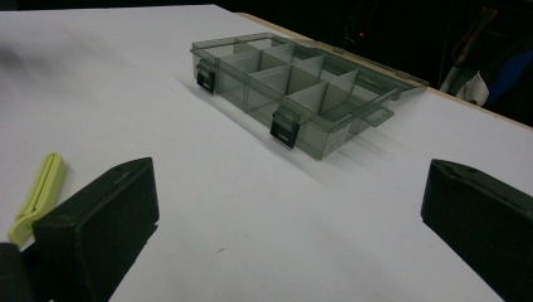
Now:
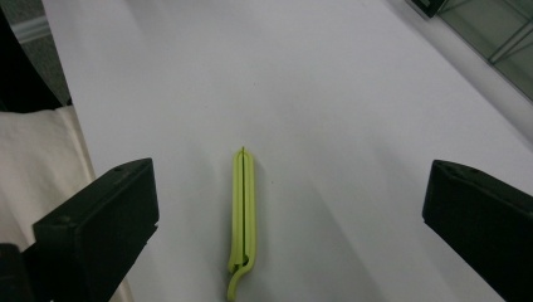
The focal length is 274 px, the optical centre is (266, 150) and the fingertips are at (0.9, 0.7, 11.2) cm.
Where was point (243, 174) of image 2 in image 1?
[49, 167]
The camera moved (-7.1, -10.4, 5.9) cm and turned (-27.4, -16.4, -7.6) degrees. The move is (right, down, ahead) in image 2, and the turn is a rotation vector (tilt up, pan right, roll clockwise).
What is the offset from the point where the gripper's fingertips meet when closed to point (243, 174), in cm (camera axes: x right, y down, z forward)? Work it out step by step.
Same point in image 1: (49, 167)
Lens distortion: small
Corrected for the turn = (49, 167) rotated by (27.4, 16.4, 7.6) degrees = (149, 14)
Disparity in y = 14 - 174 = -160 px
Pixels from centre = 14 - 150 = -136 px
Depth = (focal length · move down - pixels from centre · move ahead) / disparity = (274 · (-10.4) - (-136) · 5.9) / (-160) = (-2849.6 - (-802.4)) / (-160) = -2047.2 / (-160) = 12.8 cm
Right of the camera = (x - centre x) · depth / focal length = (243 - 266) · 12.8 / 274 = -1.1 cm
Down from the camera = (y - centre y) · depth / focal length = (174 - 150) · 12.8 / 274 = 1.1 cm
From the fingertips = (right, down, depth) - fingertips = (-1.1, 1.1, 12.8) - (0.9, 0.7, 11.2) = (-2.0, 0.4, 1.6) cm
Would closing now pinch that exact spot? maybe
